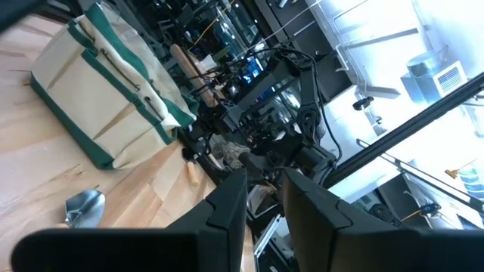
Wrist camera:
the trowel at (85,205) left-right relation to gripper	left
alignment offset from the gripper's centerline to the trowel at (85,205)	left: 19.3 centimeters, down: 11.3 centimeters
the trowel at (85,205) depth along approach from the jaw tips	13.9 centimeters
